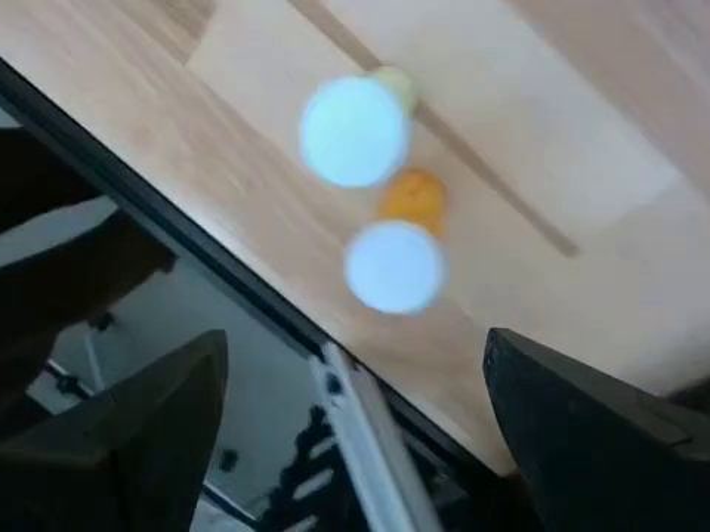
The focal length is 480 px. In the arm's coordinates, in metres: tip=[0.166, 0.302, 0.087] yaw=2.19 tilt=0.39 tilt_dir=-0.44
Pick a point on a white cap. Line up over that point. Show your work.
White cap: pixel (394, 263)
Going straight down, the gripper lands at: (382, 293)
Gap right in the picture ≈ 0.003 m
Gap up in the picture ≈ 0.009 m
Picture right, in the arm's axes = (cos(yaw), sin(yaw)) = (cos(2.19), sin(2.19)) = (-0.580, 0.814)
Picture up, in the arm's axes = (-sin(yaw), cos(yaw)) = (-0.814, -0.580)
Move = gap right × picture right + gap up × picture up = 0.003 × (-0.580, 0.814) + 0.009 × (-0.814, -0.580) = (-0.009, -0.003) m
Goal = tip + move = (0.166, 0.302) + (-0.009, -0.003) = (0.157, 0.299) m
Distance to move = √((-0.009)² + (-0.003)²) = 0.009 m
Already lined up (within 0.02 m)? 0.009 < 0.02, so yes
